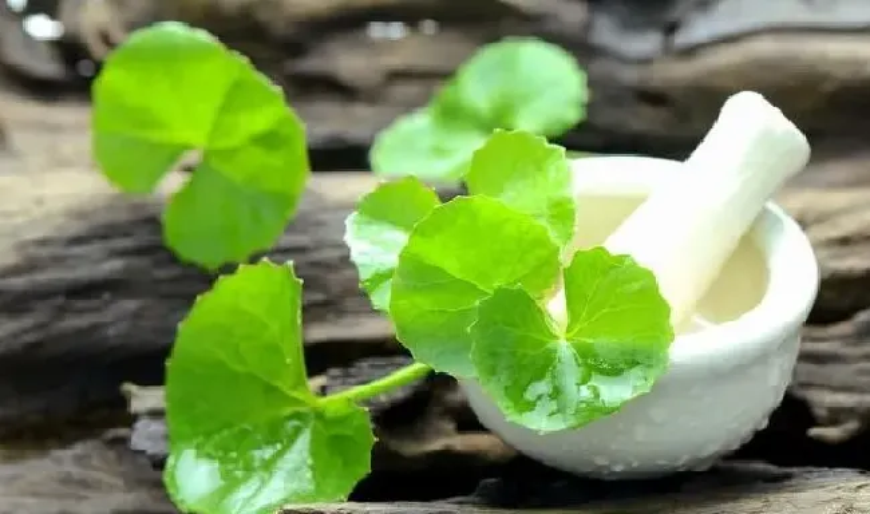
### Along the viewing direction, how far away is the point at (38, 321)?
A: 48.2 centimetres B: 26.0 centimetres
A

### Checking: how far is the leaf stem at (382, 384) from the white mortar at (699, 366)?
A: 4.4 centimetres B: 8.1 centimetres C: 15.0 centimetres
B

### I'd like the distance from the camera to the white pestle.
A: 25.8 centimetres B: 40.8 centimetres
B

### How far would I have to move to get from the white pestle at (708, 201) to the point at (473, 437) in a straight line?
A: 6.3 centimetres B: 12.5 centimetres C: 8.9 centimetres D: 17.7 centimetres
C

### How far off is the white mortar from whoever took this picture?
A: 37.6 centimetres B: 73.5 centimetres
A

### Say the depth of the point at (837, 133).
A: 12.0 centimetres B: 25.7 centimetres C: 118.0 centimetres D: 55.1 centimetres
D

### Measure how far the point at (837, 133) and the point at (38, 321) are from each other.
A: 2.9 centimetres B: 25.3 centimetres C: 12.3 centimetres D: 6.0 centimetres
B

